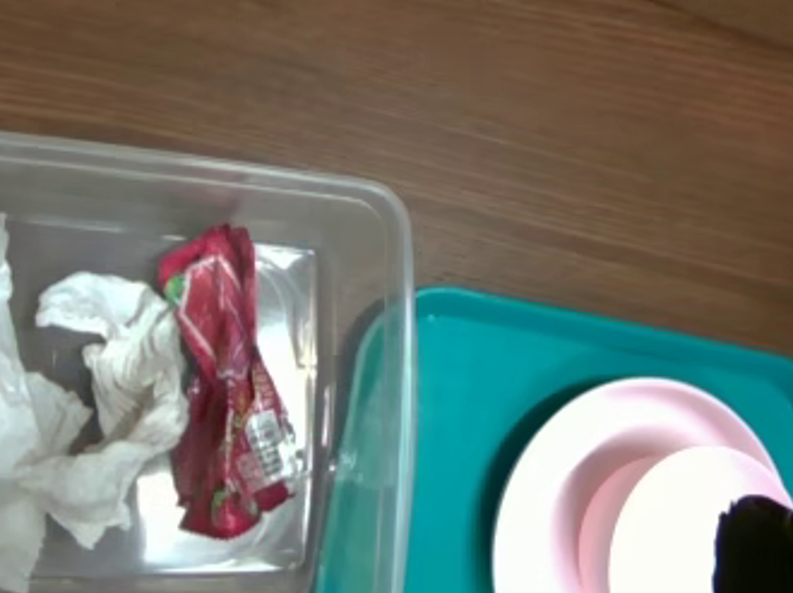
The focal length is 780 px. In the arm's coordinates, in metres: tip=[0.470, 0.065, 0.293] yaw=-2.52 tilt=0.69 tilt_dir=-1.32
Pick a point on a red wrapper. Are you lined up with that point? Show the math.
Red wrapper: pixel (222, 382)
Spot straight below the gripper: (179, 427)
Gap right in the image ≈ 0.019 m
Gap up in the image ≈ 0.020 m
Image right, in the arm's axes = (cos(yaw), sin(yaw)) = (cos(-2.52), sin(-2.52)) = (-0.813, -0.582)
Image up, in the arm's axes = (-sin(yaw), cos(yaw)) = (0.582, -0.813)
Move = gap right × image right + gap up × image up = 0.019 × (-0.813, -0.582) + 0.020 × (0.582, -0.813) = (-0.004, -0.027) m
Target = tip + move = (0.470, 0.065) + (-0.004, -0.027) = (0.466, 0.038) m
Distance to move = √((-0.004)² + (-0.027)²) = 0.027 m
Lined up (within 0.02 m)? 0.027 ≥ 0.02, so no
